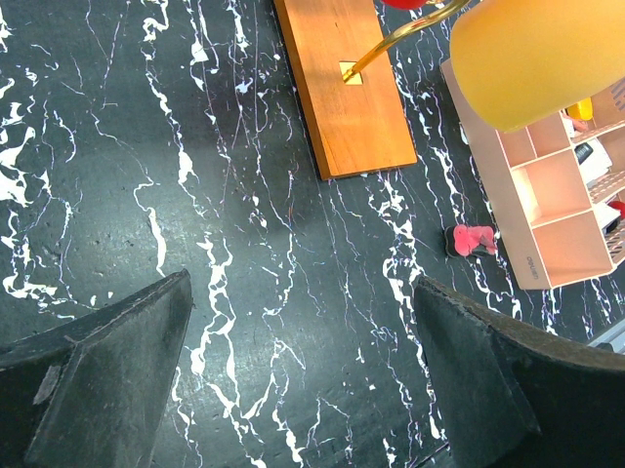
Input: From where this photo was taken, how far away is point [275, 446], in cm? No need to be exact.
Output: Roughly 33 cm.
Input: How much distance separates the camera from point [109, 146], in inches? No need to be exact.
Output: Roughly 12 in.
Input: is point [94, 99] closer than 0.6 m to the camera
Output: Yes.
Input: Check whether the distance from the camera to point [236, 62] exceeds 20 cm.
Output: Yes.
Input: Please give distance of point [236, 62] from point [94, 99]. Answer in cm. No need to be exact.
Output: Roughly 13 cm.
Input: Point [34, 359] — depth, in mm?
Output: Roughly 68 mm.
